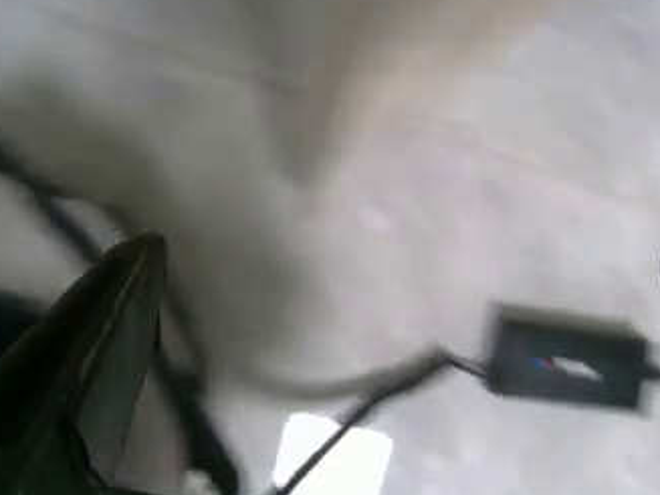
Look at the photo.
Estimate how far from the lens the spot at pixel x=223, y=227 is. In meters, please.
roughly 0.816 m
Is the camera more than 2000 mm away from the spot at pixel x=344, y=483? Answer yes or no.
no
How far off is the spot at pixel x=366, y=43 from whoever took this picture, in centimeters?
roughly 83.4 cm
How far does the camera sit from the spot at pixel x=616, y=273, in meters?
roughly 0.841 m
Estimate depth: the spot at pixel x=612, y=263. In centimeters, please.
roughly 84.1 cm
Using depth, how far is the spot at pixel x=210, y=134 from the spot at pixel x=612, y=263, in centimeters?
roughly 53.8 cm
